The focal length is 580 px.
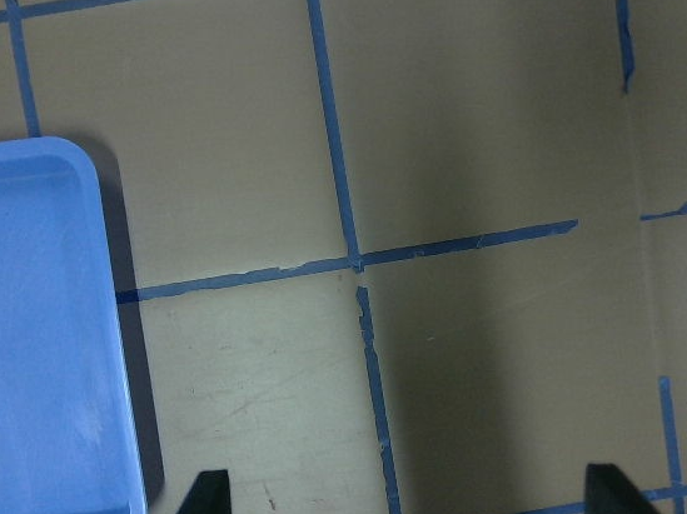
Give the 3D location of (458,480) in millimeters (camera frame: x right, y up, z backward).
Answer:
(98, -190, -486)

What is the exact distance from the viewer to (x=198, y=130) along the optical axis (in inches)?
18.69

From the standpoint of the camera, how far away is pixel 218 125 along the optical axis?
47.4 cm

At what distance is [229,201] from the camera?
1.566 ft

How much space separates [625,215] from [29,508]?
555 mm

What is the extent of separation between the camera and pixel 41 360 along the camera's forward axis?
485mm

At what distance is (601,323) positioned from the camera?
1.563 ft

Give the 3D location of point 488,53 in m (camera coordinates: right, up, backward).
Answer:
(0.116, 0.164, -0.466)

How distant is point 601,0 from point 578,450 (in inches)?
14.56

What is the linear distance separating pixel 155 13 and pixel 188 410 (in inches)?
12.77

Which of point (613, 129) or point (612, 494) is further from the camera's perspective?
point (613, 129)

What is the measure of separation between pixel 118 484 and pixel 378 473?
0.219 metres

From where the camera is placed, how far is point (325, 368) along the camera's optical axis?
0.483 m

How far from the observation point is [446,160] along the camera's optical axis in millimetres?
472

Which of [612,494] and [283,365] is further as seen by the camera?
[283,365]

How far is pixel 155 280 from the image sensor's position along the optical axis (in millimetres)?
482

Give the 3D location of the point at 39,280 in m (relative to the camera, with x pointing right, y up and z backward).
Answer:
(-0.249, -0.020, -0.481)

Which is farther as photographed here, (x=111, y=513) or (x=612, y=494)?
(x=111, y=513)

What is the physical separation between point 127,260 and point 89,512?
0.215m

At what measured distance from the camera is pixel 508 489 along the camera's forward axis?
0.485 meters

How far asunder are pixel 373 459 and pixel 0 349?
323 mm
